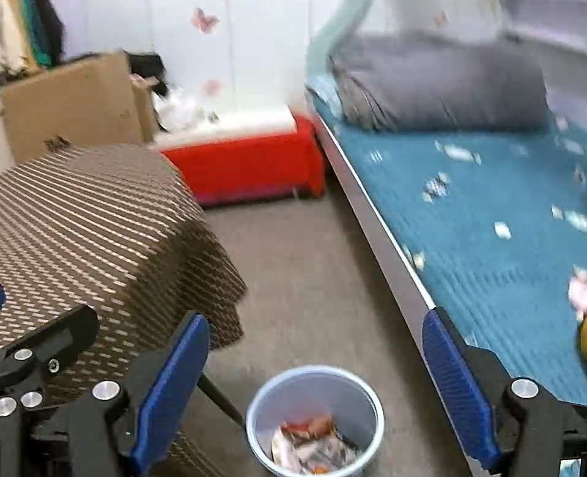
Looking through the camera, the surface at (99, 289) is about 28.7cm away.
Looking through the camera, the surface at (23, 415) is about 7.3cm away.
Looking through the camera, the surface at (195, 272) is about 44.8cm away.
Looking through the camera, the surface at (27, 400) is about 7.8cm away.
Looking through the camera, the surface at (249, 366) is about 104.2cm away.
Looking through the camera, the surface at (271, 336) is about 112.7cm away.
